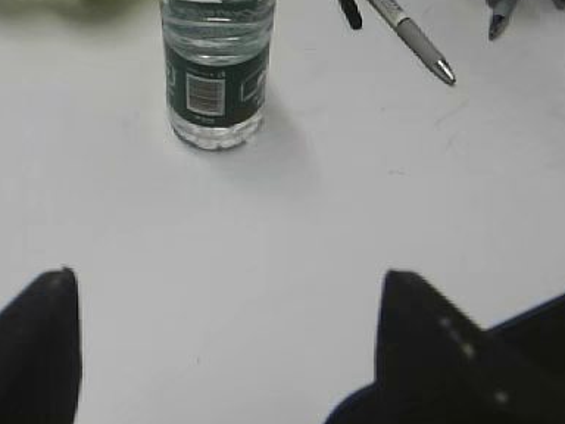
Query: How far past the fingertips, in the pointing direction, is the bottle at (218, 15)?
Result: 9.5 in.
